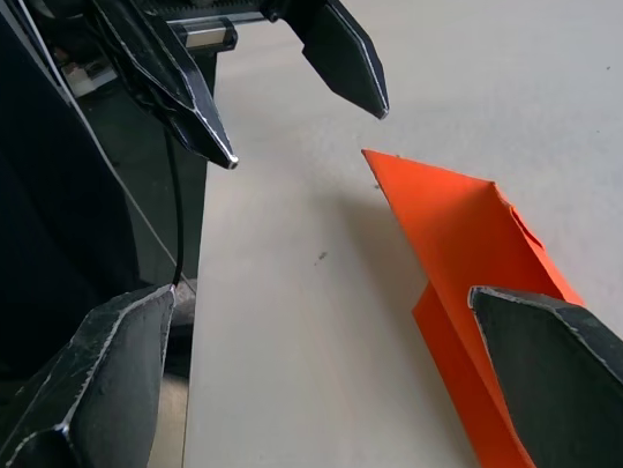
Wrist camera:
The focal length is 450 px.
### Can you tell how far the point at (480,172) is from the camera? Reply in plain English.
It's roughly 21.6 cm from the lens.

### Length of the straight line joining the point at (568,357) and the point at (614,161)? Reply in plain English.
They're about 17.6 cm apart.

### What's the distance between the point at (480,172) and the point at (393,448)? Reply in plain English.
The distance is about 13.4 cm.

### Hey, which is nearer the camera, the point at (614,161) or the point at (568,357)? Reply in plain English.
The point at (568,357).

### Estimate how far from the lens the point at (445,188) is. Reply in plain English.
Its depth is about 17.1 cm.

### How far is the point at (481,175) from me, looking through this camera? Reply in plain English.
Around 21.5 cm.

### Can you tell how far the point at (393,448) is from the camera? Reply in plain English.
Looks like 14.2 cm.

